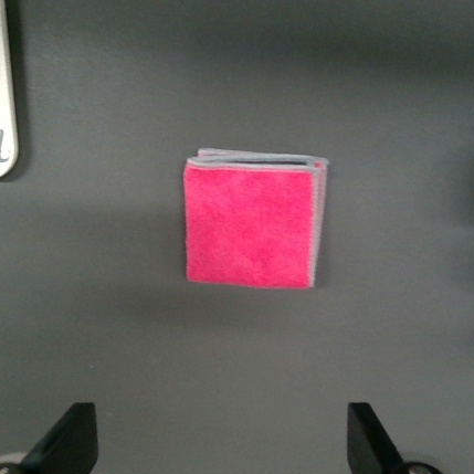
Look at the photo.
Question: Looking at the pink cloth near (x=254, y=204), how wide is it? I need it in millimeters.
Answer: 123 mm

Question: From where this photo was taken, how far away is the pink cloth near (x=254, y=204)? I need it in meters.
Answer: 0.385 m

